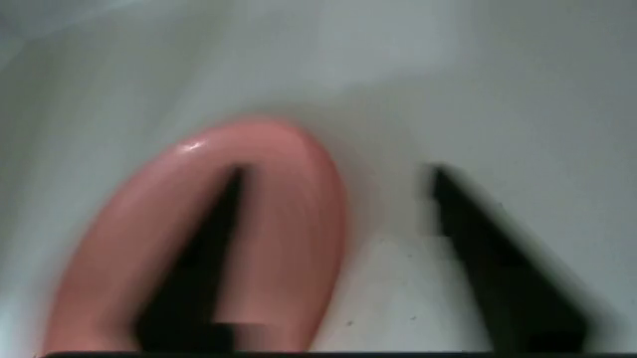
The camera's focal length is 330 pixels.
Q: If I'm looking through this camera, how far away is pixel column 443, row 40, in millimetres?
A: 214 mm
